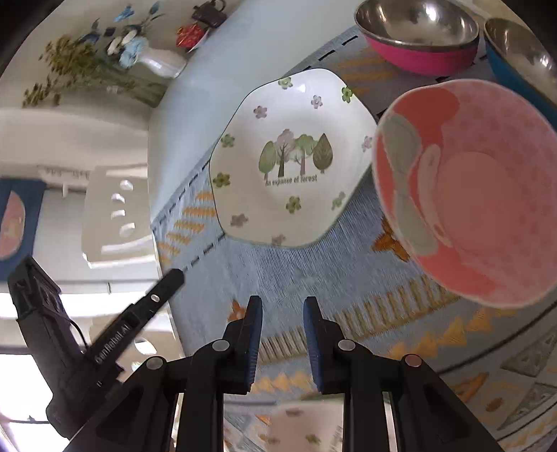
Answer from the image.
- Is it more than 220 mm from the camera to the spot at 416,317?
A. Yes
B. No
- B.
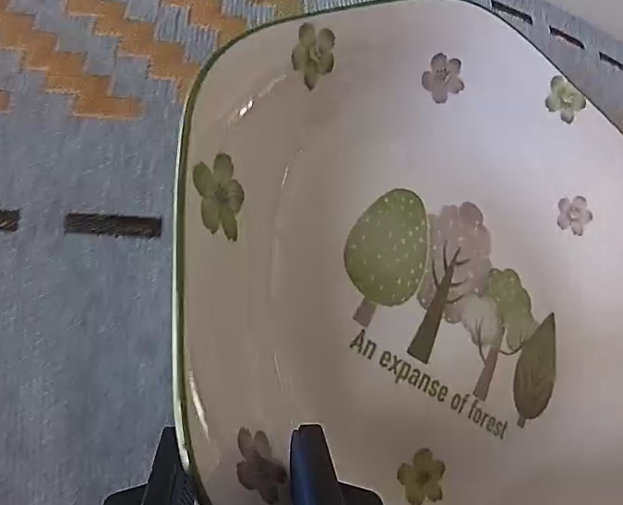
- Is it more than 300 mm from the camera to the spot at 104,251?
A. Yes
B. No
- B.
